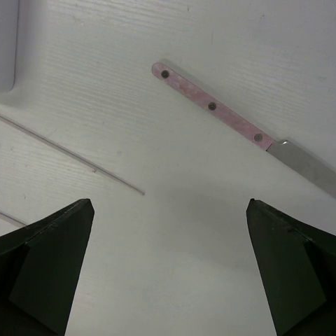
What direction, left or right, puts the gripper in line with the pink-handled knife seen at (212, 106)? Right for the pink-handled knife seen at (212, 106).
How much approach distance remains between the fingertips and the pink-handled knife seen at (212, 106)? Approx. 0.106 m.
